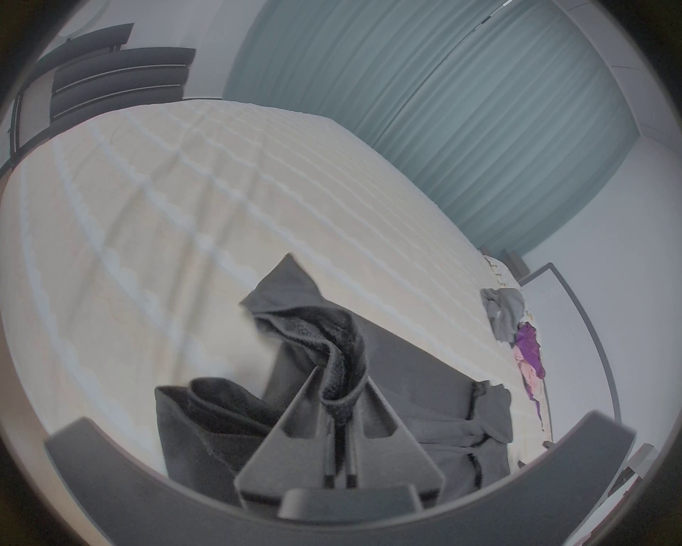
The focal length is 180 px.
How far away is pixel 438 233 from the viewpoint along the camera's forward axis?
647 mm

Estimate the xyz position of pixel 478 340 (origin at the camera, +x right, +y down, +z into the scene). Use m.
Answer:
(0.332, 0.159, 0.362)

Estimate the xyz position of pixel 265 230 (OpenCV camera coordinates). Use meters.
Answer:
(-0.085, -0.048, 0.198)

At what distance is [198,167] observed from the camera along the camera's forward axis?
186 mm

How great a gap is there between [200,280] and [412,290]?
29.3 cm

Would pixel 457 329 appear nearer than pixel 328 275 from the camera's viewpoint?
No

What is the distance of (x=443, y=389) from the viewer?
0.197 meters

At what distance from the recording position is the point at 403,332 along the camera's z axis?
23.2 cm

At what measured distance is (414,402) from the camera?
0.165 metres

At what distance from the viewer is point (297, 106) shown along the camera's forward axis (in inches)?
45.61

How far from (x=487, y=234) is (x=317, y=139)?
162.0cm

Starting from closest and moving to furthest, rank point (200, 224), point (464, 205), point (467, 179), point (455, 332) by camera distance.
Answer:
point (200, 224), point (455, 332), point (467, 179), point (464, 205)

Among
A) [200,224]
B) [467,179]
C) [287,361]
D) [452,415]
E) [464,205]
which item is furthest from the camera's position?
[464,205]

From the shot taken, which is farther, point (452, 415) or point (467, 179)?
point (467, 179)

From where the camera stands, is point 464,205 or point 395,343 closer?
point 395,343

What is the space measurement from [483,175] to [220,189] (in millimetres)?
1665

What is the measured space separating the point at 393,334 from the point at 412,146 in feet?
4.837

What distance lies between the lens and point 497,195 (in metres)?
1.127

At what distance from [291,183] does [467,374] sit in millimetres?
454

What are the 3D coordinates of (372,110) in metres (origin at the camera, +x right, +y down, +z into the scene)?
(0.235, -1.195, 1.071)

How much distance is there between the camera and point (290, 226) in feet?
0.735

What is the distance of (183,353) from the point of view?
0.096 m

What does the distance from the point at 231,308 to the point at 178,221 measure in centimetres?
10.5
